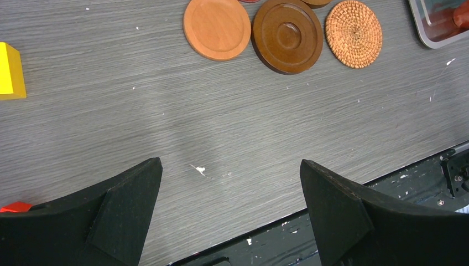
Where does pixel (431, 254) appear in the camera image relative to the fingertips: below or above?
Below.
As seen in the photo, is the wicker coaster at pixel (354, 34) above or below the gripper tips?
Above.
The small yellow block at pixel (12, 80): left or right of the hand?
Left.
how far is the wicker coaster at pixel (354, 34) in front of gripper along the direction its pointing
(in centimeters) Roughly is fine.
28 centimeters.
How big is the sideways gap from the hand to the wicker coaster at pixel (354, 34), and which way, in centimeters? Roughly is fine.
19 centimeters to the right.
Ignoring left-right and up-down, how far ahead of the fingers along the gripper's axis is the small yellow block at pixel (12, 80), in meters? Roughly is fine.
0.11 meters.
